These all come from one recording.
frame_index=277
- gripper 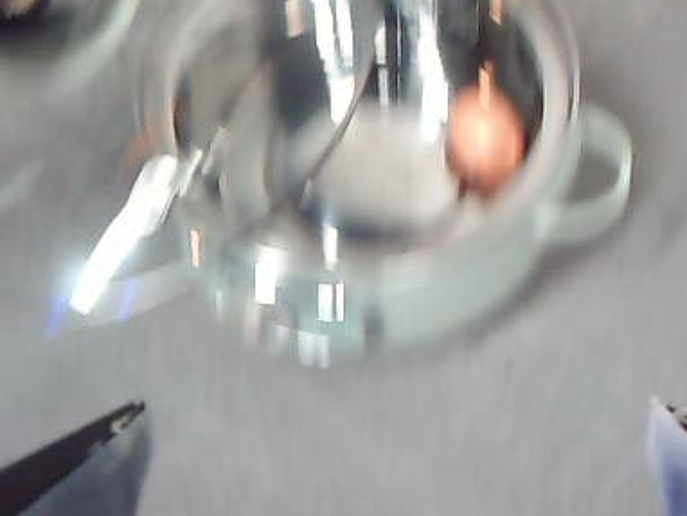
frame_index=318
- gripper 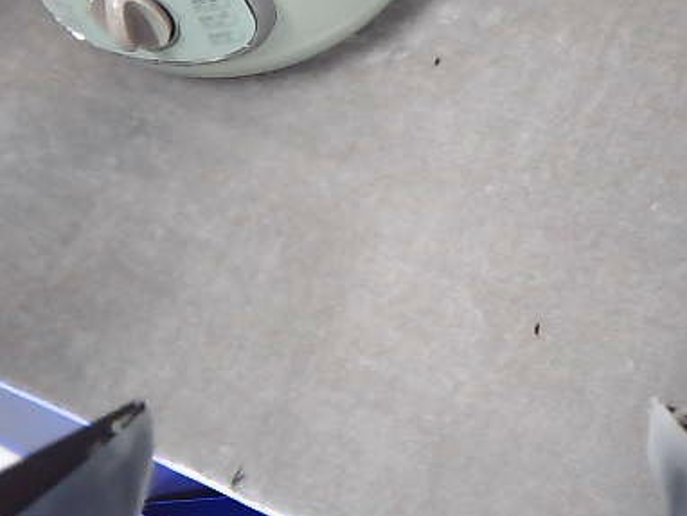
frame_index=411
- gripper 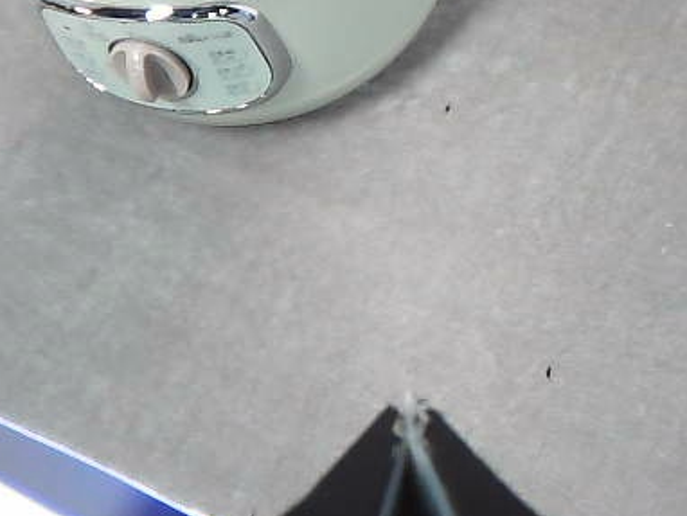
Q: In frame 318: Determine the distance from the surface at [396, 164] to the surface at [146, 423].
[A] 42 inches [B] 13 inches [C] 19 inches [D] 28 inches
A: [B] 13 inches
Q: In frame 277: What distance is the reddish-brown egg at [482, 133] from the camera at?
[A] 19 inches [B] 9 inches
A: [A] 19 inches
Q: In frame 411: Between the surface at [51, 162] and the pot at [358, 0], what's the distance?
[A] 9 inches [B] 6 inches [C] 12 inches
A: [A] 9 inches
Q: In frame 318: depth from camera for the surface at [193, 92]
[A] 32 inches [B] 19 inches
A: [B] 19 inches
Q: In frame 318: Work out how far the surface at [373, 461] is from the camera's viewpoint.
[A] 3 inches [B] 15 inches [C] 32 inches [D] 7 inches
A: [B] 15 inches
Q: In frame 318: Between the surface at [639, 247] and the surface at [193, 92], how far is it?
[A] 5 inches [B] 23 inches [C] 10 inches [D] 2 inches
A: [C] 10 inches
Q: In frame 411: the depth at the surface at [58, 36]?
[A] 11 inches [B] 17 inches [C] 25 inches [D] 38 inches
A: [B] 17 inches
